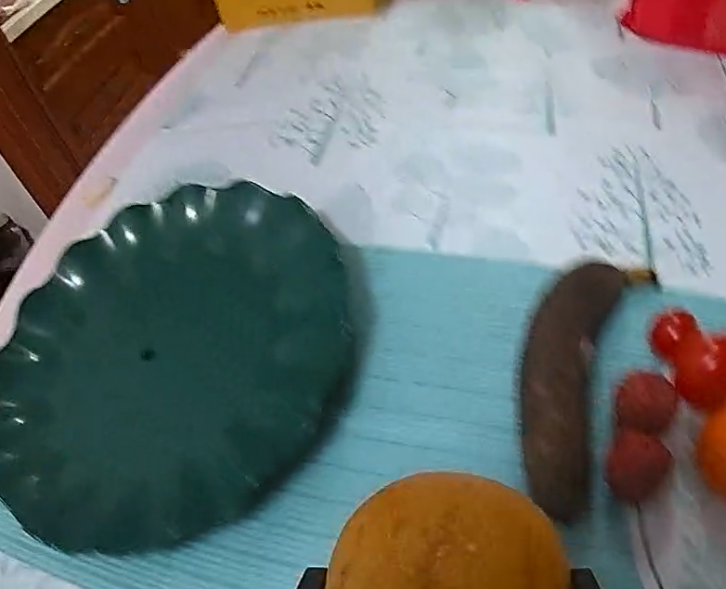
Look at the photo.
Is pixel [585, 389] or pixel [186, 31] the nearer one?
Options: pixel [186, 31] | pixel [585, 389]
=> pixel [585, 389]
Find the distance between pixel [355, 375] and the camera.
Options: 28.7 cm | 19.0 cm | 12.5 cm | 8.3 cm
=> 28.7 cm
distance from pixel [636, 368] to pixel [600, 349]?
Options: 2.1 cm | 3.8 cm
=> 2.1 cm
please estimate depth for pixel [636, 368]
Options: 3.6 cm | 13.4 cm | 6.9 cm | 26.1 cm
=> 26.1 cm
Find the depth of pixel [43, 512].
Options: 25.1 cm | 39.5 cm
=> 25.1 cm
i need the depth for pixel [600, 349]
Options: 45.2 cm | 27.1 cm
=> 27.1 cm
